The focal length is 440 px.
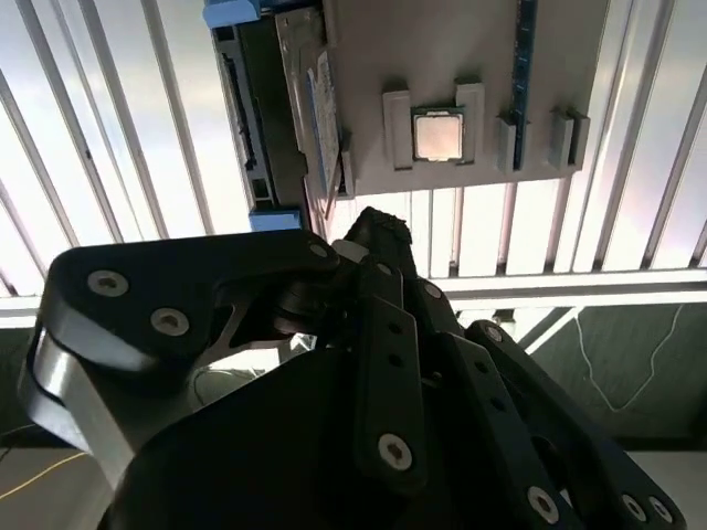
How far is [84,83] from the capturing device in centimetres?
30.1

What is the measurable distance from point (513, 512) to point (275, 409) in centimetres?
3.8

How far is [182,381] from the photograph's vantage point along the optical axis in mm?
72

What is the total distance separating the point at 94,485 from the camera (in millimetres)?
1778

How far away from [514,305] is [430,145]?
174 millimetres

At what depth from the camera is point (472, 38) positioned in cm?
27.0

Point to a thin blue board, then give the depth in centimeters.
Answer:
[525, 66], 26.0 centimeters

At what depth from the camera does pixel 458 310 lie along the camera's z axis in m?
0.396

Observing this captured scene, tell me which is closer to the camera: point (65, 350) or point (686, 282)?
point (65, 350)

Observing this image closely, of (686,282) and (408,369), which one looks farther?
(686,282)

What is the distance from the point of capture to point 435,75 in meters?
0.282

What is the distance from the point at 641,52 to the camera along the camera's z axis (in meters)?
0.279

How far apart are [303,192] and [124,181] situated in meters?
0.234

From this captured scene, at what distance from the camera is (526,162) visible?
12.25 inches

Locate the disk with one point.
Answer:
(266, 110)

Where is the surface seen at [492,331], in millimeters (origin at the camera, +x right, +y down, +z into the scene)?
(39, 19, 120)

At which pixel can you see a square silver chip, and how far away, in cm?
(439, 135), 29.4 cm

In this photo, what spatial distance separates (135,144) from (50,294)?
294 mm

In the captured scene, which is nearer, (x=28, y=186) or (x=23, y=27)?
(x=23, y=27)

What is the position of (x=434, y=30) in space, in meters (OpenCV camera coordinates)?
(0.051, -0.144, 0.268)
